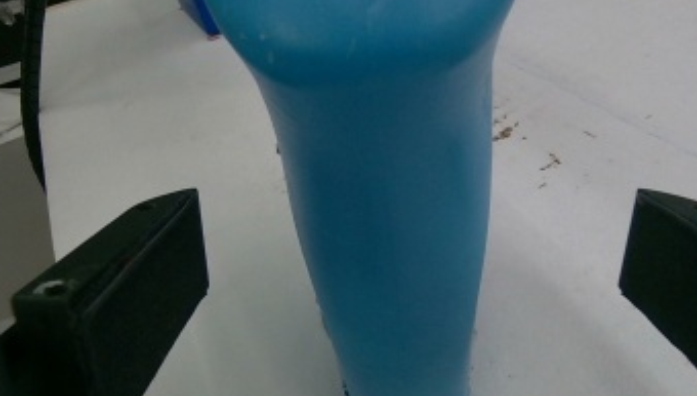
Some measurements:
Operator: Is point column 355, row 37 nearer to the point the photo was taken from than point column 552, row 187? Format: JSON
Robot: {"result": true}
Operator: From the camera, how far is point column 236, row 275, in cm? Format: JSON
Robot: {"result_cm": 21.1}
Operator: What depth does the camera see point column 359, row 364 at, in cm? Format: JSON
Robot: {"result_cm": 11.6}
